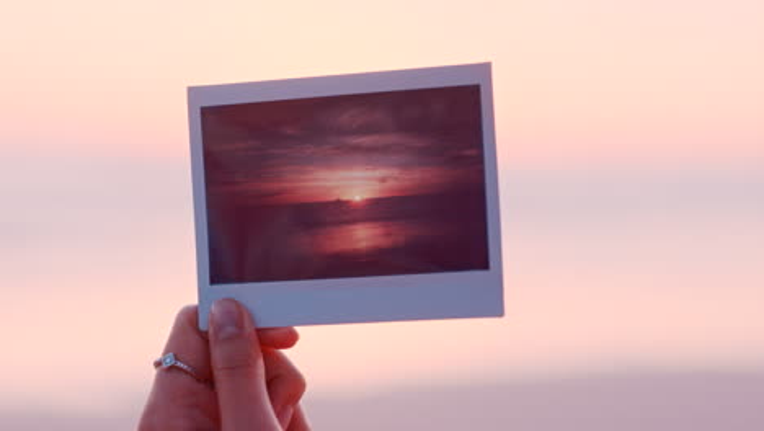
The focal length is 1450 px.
Seen from the camera, the ring at <182, 366> lies at a depth of 51.9 cm.
The spot at <421, 190> lies at roughly 49.2 cm from the camera.
From where the picture was taken, the spot at <253, 146> is about 49.9 cm away.
The polaroid photo appears at a camera distance of 49.4 cm.
The camera depth at the spot at <314, 119> is 49.6 cm.
The spot at <425, 191> has a depth from the camera of 49.3 cm.
